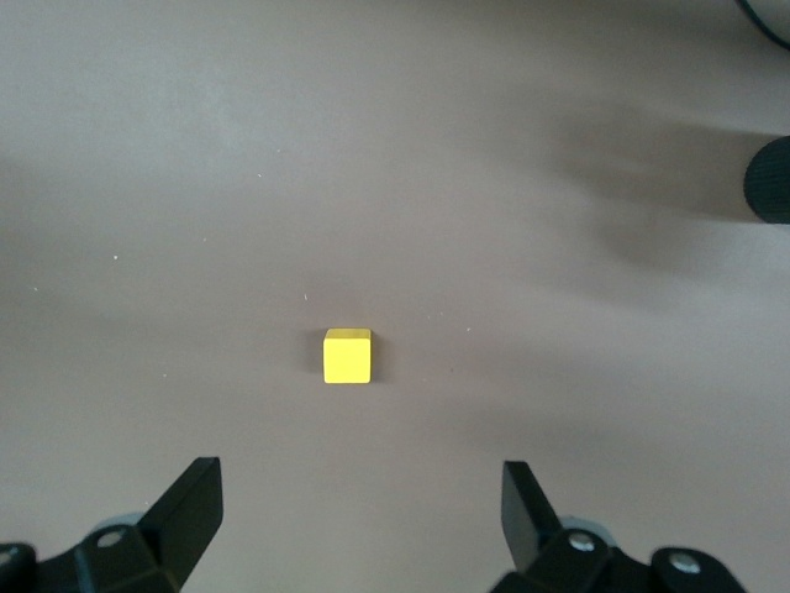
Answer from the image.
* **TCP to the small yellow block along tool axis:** 34.5 cm.
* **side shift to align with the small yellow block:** Left 4.0 cm.
